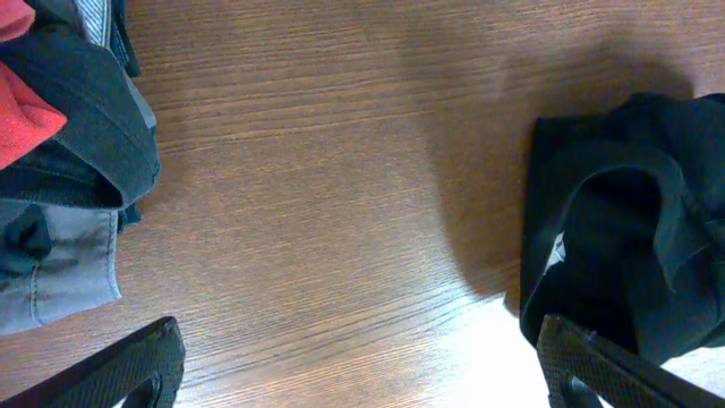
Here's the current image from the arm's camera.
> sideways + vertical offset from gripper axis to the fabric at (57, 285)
To center the fabric at (57, 285) on the tool axis, the gripper moves 150 millimetres left and 42 millimetres down.
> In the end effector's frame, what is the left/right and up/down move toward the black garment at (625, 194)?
Move the gripper 181 millimetres right and 32 millimetres down.
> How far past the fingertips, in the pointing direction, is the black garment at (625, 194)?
Close to 159 millimetres.
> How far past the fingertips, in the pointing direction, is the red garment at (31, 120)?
Close to 64 millimetres.
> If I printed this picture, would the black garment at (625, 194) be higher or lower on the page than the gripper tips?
The black garment at (625, 194) is higher in the picture.
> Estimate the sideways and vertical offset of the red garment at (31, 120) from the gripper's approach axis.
In the gripper's own frame, pointing the fingers straight at the red garment at (31, 120) calls for a shift of 123 millimetres left and 41 millimetres up.
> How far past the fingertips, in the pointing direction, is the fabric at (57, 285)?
Close to 72 millimetres.
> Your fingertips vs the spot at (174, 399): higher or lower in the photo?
The fingertips are higher in the photo.
